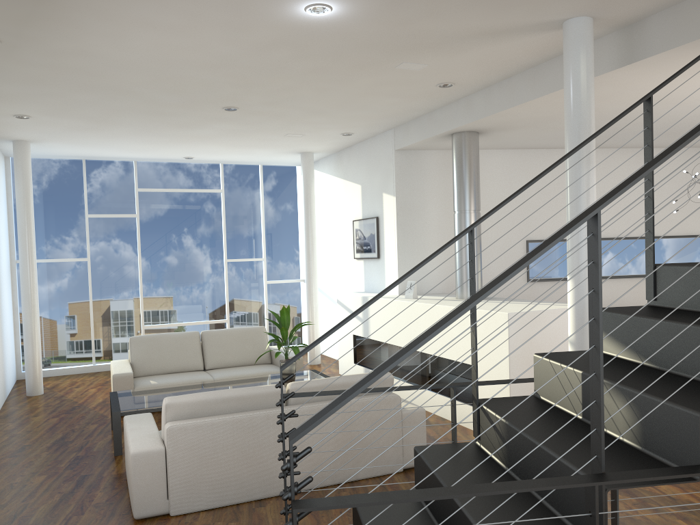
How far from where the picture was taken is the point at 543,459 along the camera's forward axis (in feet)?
5.80

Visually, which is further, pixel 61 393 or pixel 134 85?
pixel 61 393

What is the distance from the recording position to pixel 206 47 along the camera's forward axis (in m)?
3.33

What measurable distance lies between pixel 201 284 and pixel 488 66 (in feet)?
15.4

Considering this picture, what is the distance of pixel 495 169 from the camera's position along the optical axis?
581cm

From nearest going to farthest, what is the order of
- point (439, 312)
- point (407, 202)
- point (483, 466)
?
point (483, 466) → point (439, 312) → point (407, 202)

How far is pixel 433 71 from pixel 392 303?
201 cm

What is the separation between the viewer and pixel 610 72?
335cm

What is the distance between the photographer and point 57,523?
2.90 meters

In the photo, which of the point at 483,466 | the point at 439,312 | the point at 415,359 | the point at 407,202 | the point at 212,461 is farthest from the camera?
the point at 407,202

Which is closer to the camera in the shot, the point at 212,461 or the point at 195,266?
the point at 212,461

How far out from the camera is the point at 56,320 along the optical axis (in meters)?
6.76

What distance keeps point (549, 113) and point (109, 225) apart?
4989mm

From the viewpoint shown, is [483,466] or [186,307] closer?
[483,466]

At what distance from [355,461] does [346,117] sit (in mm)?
2985

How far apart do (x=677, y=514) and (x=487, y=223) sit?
343 centimetres

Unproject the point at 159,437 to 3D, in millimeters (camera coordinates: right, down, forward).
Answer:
(-968, 808, 3082)

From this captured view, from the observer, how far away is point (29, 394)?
5735 millimetres

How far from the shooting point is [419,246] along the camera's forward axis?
5.73 metres

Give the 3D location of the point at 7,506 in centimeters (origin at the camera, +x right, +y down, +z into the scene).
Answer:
(-176, 118, 312)

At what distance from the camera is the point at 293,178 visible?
309 inches

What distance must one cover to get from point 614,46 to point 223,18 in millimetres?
2083

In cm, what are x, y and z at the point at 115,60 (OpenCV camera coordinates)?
(-135, -126, 350)
